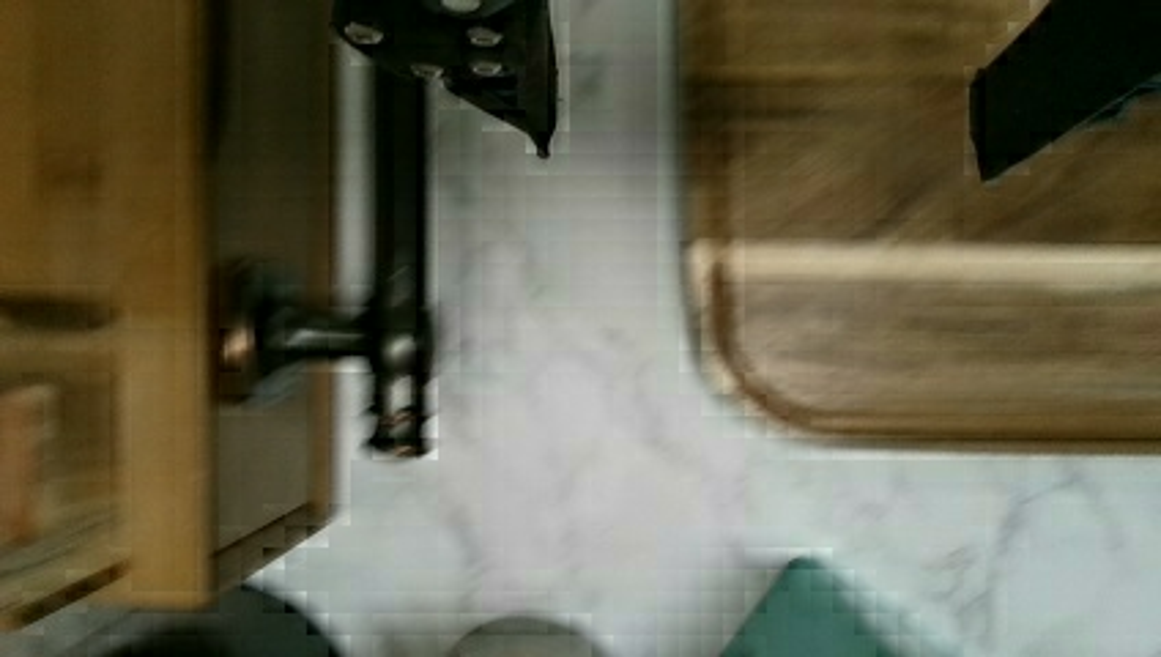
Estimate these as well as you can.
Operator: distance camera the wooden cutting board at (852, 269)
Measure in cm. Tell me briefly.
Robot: The z-distance from the camera to the wooden cutting board at (852, 269) is 35.5cm.
